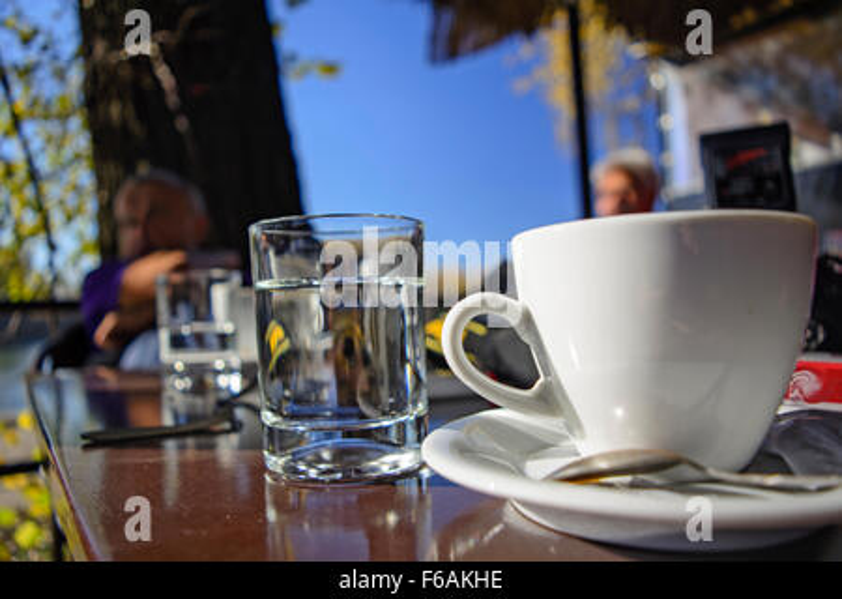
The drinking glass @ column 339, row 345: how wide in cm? 6.0 cm
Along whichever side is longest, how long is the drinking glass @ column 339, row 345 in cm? 9.7 cm
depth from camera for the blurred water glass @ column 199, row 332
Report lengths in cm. 53.7 cm
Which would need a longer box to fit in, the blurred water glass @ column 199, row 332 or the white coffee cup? The white coffee cup
